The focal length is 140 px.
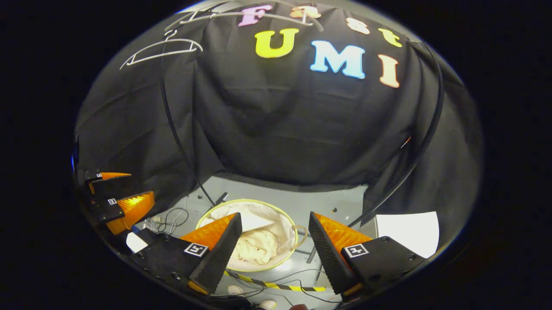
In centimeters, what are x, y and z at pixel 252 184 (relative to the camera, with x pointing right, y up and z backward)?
(-24.2, -28.8, -128.6)

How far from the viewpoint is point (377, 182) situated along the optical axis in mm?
1052

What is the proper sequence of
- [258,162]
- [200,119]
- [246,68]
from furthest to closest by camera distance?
[258,162] > [200,119] > [246,68]

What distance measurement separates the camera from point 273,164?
1.123 metres

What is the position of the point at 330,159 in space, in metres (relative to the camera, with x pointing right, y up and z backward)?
(0.426, -0.006, -1.052)

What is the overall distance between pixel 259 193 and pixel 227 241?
46.23 inches

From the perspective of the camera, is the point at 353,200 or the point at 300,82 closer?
the point at 300,82

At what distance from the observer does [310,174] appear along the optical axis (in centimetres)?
117.1

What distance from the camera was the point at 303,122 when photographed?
2.922 ft

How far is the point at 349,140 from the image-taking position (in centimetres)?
92.2

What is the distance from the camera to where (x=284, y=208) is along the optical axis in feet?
3.701

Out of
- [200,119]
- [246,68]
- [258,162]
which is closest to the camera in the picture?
[246,68]

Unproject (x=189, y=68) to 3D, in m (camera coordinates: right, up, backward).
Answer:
(-0.673, 0.782, -0.672)

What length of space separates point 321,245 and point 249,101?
3.018ft

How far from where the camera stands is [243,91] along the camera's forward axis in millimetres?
786

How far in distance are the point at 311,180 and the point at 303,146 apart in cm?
40.6

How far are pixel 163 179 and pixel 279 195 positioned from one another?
1.066 m

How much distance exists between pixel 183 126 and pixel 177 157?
29.5 cm

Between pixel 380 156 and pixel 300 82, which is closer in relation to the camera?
pixel 300 82

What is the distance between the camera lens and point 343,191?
49.52 inches

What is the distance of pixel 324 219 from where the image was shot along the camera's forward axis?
12.6 cm

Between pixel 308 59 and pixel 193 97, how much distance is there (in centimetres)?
87.2

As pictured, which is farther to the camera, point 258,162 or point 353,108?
point 258,162
